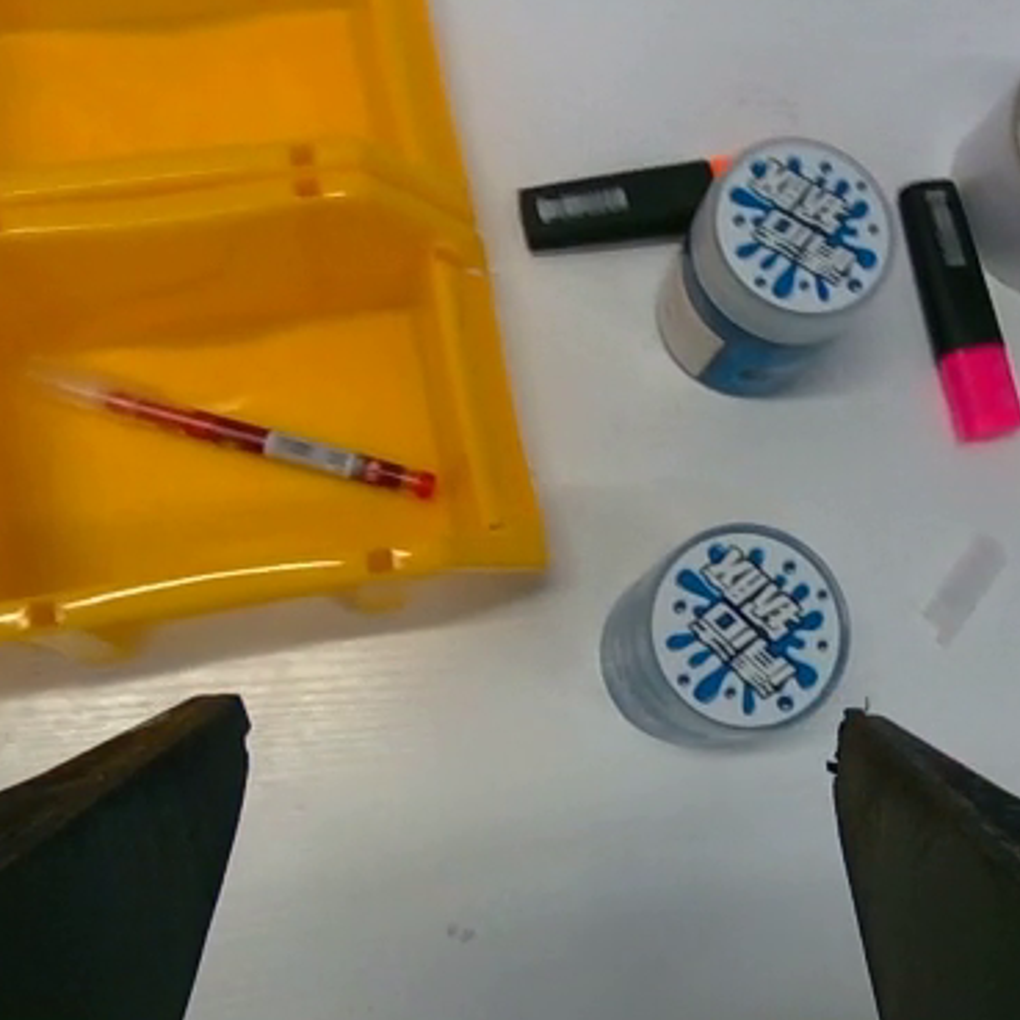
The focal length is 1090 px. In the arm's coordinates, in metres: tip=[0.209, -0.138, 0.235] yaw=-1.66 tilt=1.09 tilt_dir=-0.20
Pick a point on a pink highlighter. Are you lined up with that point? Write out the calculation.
Pink highlighter: pixel (960, 322)
Going straight down, the gripper lands at: (428, 782)
Offset right in the image ≈ 0.193 m
Offset up in the image ≈ 0.175 m
Image right, in the arm's axes = (cos(yaw), sin(yaw)) = (cos(-1.66), sin(-1.66)) = (-0.089, -0.996)
Image up, in the arm's axes = (-sin(yaw), cos(yaw)) = (0.996, -0.089)
Move = offset right × image right + offset up × image up = 0.193 × (-0.089, -0.996) + 0.175 × (0.996, -0.089) = (0.157, -0.208) m
New position = tip + move = (0.209, -0.138) + (0.157, -0.208) = (0.366, -0.346) m
Length of the move = √(0.157² + (-0.208)²) = 0.261 m
Lined up (within 0.02 m)? 0.261 ≥ 0.02, so no
